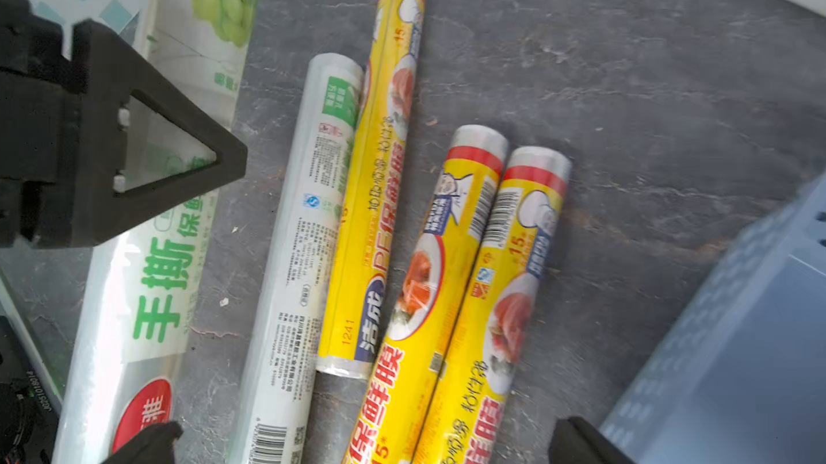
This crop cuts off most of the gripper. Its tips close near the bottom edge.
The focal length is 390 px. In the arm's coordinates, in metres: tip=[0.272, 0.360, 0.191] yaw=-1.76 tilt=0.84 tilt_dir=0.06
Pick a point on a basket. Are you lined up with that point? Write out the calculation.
Basket: pixel (772, 365)
Going straight down, the gripper lands at: (427, 414)
Gap right in the picture ≈ 0.193 m
Gap up in the picture ≈ 0.028 m
Picture right, in the arm's axes = (cos(yaw), sin(yaw)) = (cos(-1.76), sin(-1.76)) = (-0.188, -0.982)
Picture up, in the arm's axes = (-sin(yaw), cos(yaw)) = (0.982, -0.188)
Move = gap right × picture right + gap up × picture up = 0.193 × (-0.188, -0.982) + 0.028 × (0.982, -0.188) = (-0.009, -0.195) m
New position = tip + move = (0.272, 0.360) + (-0.009, -0.195) = (0.263, 0.165) m
Distance to move = √((-0.009)² + (-0.195)²) = 0.195 m
Lined up (within 0.02 m)? 0.195 ≥ 0.02, so no
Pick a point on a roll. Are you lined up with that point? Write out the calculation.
Roll: pixel (152, 281)
Going straight down, the gripper lands at: (427, 414)
Gap right in the picture ≈ -0.106 m
Gap up in the picture ≈ 0.054 m
Picture right, in the arm's axes = (cos(yaw), sin(yaw)) = (cos(-1.76), sin(-1.76)) = (-0.188, -0.982)
Picture up, in the arm's axes = (-sin(yaw), cos(yaw)) = (0.982, -0.188)
Move = gap right × picture right + gap up × picture up = -0.106 × (-0.188, -0.982) + 0.054 × (0.982, -0.188) = (0.073, 0.094) m
New position = tip + move = (0.272, 0.360) + (0.073, 0.094) = (0.345, 0.454) m
Distance to move = √(0.073² + 0.094²) = 0.119 m
Lined up (within 0.02 m)? 0.119 ≥ 0.02, so no
